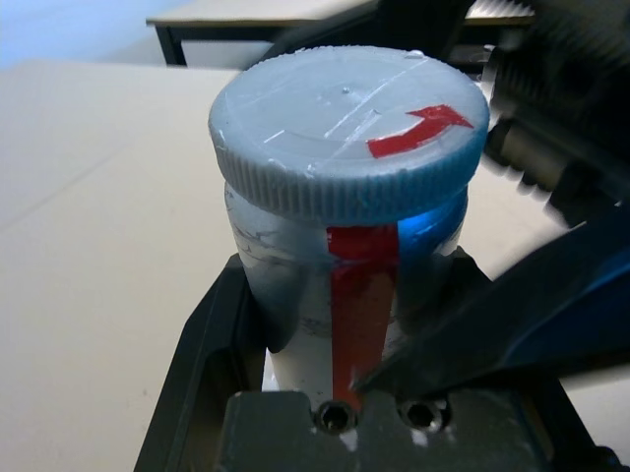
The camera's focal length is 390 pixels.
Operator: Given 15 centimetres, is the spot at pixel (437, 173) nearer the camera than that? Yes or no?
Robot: Yes
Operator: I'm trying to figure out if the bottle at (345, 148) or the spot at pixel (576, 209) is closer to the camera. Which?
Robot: The bottle at (345, 148)
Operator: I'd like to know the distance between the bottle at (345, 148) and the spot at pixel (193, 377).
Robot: Around 5.2 centimetres
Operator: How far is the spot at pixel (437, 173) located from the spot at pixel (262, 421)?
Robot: Around 4.9 centimetres
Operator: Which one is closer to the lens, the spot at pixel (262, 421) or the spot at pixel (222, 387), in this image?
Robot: The spot at pixel (262, 421)
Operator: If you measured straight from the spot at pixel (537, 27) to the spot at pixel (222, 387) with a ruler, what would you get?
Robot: Around 11.5 centimetres
